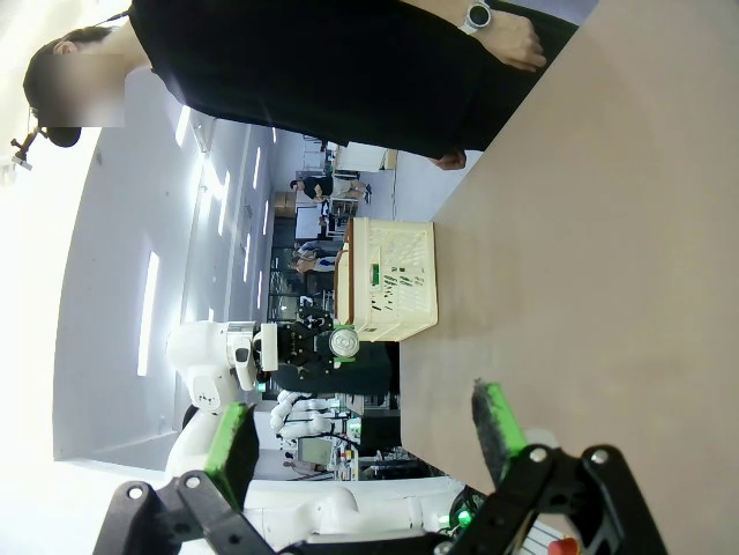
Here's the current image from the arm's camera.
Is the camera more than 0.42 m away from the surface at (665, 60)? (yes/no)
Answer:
no
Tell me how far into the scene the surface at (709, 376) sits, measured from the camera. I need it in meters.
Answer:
0.225
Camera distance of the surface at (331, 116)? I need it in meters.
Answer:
0.632
